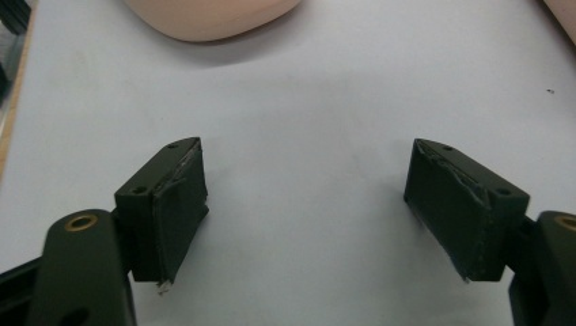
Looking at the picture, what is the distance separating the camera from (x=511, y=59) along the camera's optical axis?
136 millimetres

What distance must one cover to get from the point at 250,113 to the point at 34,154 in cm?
8.5

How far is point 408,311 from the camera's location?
0.09 m

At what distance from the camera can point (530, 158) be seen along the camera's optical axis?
4.40 inches

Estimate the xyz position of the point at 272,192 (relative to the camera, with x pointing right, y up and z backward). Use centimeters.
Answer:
(-0.5, -1.1, -10.4)

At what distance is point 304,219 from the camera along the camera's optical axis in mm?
100

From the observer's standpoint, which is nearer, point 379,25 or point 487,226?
point 487,226

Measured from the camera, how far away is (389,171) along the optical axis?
108 millimetres

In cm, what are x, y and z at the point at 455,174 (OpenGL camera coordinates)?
(4.2, -0.3, -7.3)

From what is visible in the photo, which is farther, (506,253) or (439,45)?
(439,45)

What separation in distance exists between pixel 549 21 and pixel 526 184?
102 mm

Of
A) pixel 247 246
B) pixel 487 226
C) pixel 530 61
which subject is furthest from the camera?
pixel 530 61

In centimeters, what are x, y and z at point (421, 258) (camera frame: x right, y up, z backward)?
(4.4, -3.1, -9.4)

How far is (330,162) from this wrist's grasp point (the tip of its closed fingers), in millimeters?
9

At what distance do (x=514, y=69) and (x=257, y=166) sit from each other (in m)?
0.12

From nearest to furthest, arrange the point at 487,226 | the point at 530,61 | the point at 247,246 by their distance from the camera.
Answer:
the point at 487,226
the point at 247,246
the point at 530,61

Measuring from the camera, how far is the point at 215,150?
11.2cm

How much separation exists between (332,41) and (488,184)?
0.324 feet

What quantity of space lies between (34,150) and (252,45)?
0.325 ft

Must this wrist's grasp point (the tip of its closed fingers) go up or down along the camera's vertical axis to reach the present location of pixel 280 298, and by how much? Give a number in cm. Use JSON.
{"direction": "down", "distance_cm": 3.4}

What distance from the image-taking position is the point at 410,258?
0.310 feet

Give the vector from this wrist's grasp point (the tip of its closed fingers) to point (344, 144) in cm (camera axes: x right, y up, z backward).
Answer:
(1.2, 1.4, -0.1)

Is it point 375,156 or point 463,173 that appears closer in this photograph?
point 463,173

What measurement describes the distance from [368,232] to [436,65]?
0.09 metres

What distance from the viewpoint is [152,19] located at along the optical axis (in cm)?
13.1

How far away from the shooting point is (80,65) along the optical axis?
0.440 feet

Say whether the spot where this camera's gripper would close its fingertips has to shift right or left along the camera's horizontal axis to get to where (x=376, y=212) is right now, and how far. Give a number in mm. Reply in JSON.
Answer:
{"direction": "right", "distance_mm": 20}
